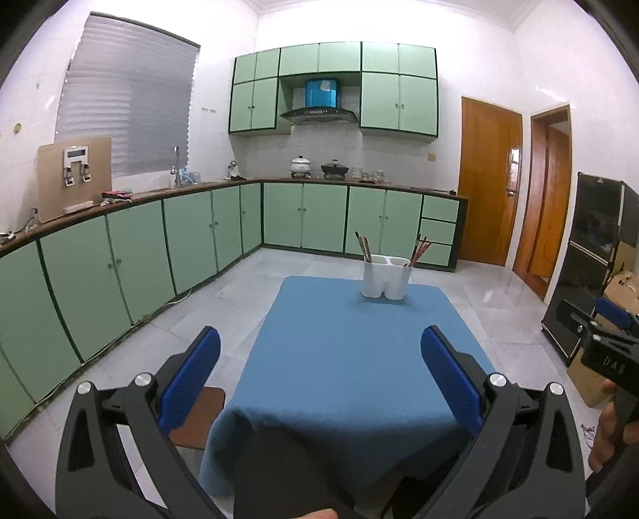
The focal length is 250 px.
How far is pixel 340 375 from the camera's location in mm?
467

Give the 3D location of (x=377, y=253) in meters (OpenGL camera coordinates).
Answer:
(0.580, 0.087, -2.481)

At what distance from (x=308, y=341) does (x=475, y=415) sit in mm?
532

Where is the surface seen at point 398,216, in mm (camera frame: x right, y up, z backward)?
(755, 445, -2292)

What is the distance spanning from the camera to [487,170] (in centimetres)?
230.6

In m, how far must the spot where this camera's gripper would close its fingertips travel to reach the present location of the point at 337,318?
0.55

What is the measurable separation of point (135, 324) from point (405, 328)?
149.6 centimetres

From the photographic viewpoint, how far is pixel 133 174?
57.16 inches

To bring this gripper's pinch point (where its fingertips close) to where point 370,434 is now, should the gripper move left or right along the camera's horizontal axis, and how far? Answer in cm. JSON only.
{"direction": "right", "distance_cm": 8.8}

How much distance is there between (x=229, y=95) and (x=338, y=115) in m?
1.39

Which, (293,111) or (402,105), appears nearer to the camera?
(402,105)

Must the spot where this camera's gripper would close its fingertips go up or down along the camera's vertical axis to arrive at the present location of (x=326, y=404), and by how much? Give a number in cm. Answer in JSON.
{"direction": "down", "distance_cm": 22.6}

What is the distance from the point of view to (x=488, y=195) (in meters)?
2.41

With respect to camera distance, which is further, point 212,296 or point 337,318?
point 212,296

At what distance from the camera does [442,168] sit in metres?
2.47

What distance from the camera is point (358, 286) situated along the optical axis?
854 mm

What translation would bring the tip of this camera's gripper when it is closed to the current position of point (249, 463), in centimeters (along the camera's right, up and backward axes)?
(-11.3, -28.2, -14.4)

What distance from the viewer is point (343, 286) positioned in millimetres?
848

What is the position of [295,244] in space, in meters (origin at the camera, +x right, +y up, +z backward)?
(-0.279, 0.185, -2.691)

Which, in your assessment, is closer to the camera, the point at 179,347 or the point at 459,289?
the point at 179,347

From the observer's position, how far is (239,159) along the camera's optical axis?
2.89 m

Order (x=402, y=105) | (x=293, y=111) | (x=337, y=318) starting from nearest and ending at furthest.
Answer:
(x=337, y=318), (x=402, y=105), (x=293, y=111)

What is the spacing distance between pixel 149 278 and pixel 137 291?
12.7cm

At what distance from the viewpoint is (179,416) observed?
2.79 inches

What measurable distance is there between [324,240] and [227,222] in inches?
40.65

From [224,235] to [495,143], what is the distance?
319.7cm

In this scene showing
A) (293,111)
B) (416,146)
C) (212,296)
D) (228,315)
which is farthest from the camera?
(416,146)
